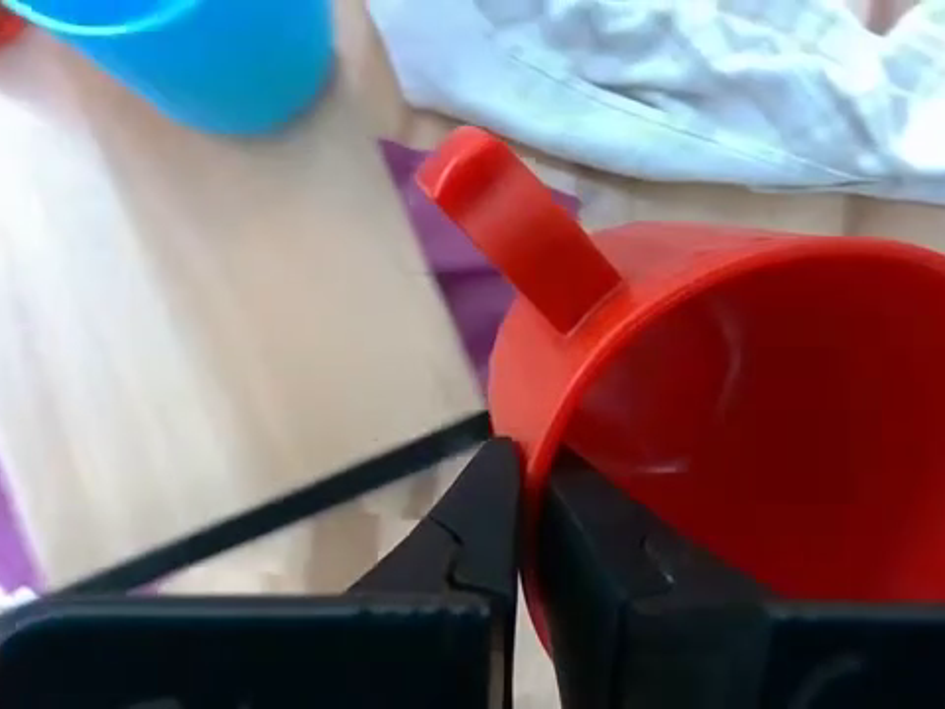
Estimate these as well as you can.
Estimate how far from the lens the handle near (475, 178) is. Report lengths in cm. 8.8 centimetres.
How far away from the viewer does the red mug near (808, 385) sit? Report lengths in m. 0.141 metres.
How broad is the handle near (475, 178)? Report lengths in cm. 1.2 centimetres.
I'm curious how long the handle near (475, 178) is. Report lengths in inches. 1.3 inches.
